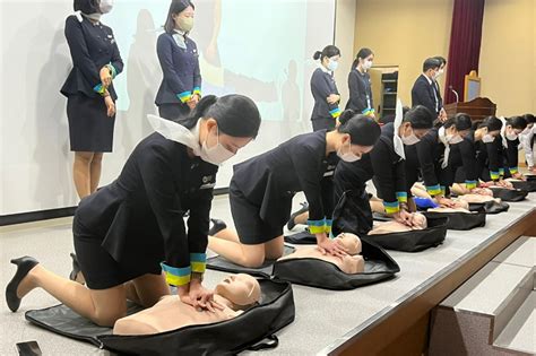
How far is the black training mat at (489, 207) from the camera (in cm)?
473.0
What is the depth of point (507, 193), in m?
5.50
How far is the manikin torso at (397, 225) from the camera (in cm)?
344.6
